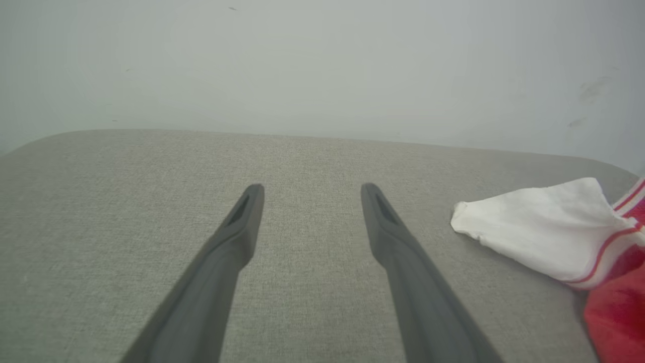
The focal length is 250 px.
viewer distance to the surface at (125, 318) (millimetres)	152
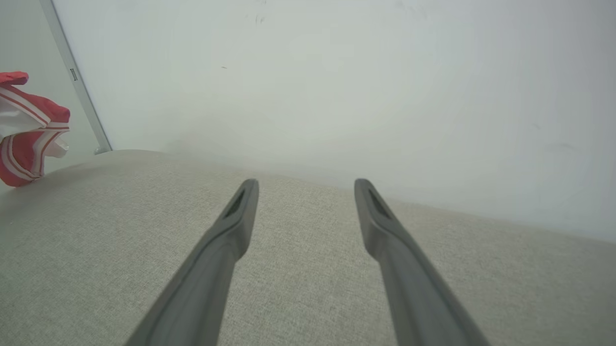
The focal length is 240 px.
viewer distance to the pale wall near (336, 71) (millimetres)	460
